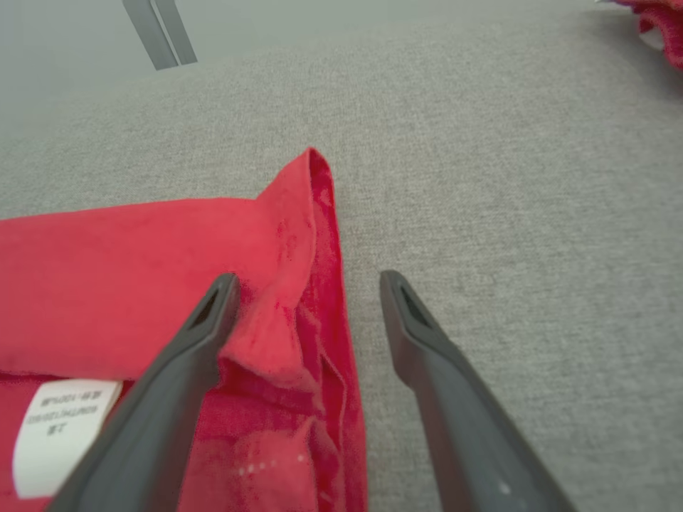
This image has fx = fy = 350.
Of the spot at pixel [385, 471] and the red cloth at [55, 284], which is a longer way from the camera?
the red cloth at [55, 284]
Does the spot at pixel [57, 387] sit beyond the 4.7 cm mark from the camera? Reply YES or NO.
YES
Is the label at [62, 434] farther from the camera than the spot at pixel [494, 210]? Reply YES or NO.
NO
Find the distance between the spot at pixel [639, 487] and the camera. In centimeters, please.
8.7 cm
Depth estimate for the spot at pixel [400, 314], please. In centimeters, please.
9.1 cm
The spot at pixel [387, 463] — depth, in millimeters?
93 mm
